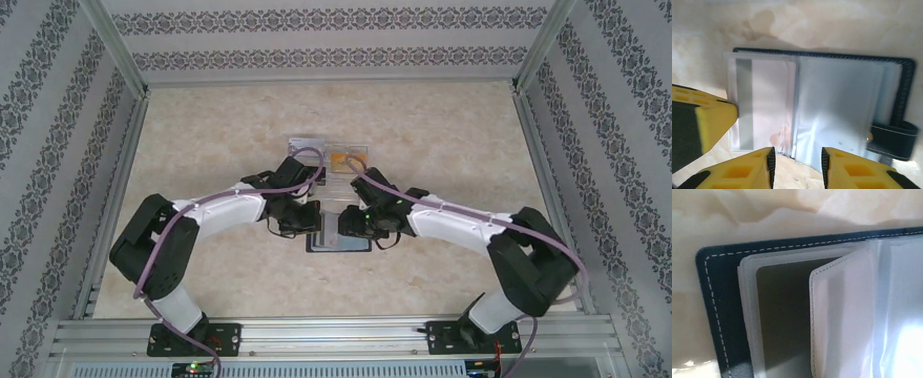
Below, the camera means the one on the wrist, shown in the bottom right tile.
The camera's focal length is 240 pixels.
For this image, is the camera closer to the spot at pixel <887, 363> or not, when compared with the spot at pixel <840, 228>? Answer yes or no.

No.

Depth ordering question: the spot at pixel <672, 283> in front of the spot at pixel <856, 220> relative to the camera? Answer yes or no.

Yes.

If I'm looking through this camera, how far away is the spot at pixel <699, 349> in cm? Answer in a sentence.

Its depth is about 10.2 centimeters.

What's the distance from my viewpoint to the spot at pixel <857, 336> in cm? Tell me briefly.

Somewhere near 11.7 centimeters.

